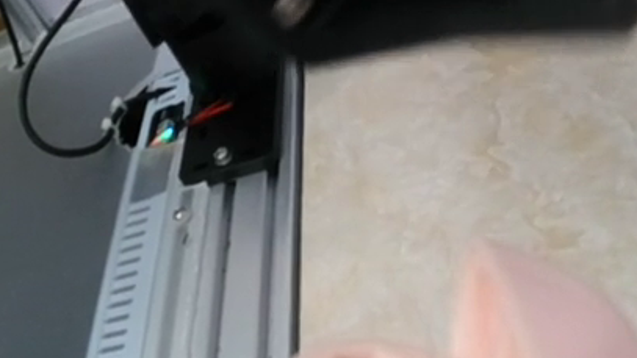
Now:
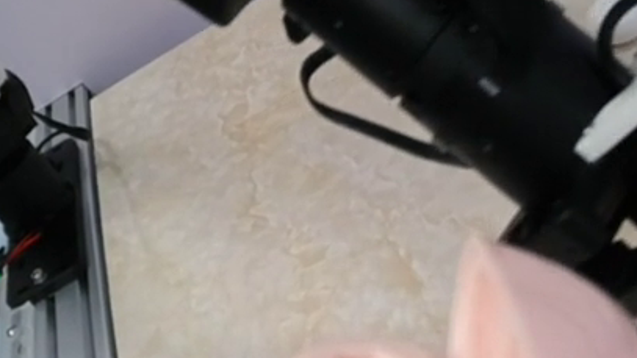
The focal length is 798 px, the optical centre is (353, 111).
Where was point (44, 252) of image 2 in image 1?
[233, 127]
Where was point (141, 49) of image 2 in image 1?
out of view
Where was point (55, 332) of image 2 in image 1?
[229, 226]
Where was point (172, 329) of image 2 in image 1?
[373, 274]
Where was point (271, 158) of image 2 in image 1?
[524, 90]
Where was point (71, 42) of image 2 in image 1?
out of view
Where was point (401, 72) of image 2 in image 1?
moved
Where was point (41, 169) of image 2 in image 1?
[247, 30]
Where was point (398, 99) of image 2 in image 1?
moved
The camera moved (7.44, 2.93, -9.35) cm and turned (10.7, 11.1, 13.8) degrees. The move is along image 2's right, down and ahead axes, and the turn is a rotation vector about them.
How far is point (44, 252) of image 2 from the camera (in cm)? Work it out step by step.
Match in image 1: (233, 127)
Lens distortion: too large to triangulate
Estimated depth: about 58.8 cm
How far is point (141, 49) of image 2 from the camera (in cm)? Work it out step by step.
Match in image 1: out of view, so can't triangulate
Estimated depth: about 84.5 cm
